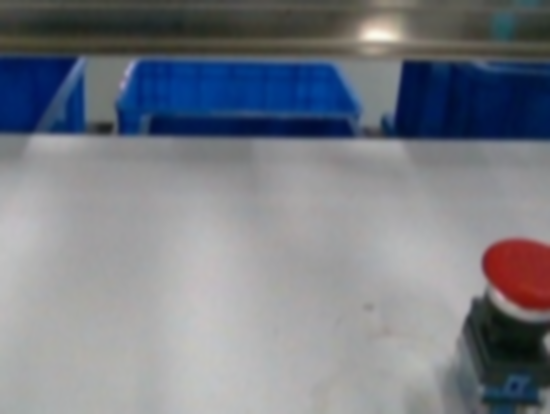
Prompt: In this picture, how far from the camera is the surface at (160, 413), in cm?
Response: 33.2

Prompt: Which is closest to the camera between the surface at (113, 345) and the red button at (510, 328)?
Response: red button at (510, 328)

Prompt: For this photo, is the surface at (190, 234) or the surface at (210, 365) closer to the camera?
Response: surface at (210, 365)

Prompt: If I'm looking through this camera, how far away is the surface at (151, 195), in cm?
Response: 46.8

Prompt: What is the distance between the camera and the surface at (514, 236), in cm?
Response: 45.7

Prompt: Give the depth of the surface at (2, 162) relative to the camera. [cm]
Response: 48.9

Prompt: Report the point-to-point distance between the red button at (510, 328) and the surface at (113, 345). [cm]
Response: 17.9

